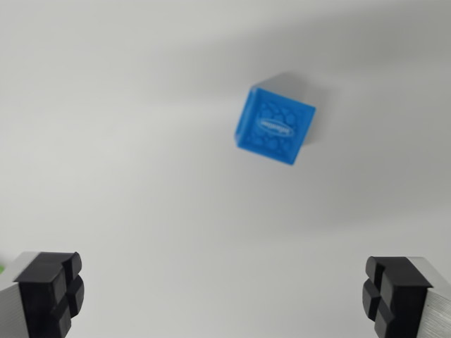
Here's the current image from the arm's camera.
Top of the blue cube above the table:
2 inches.
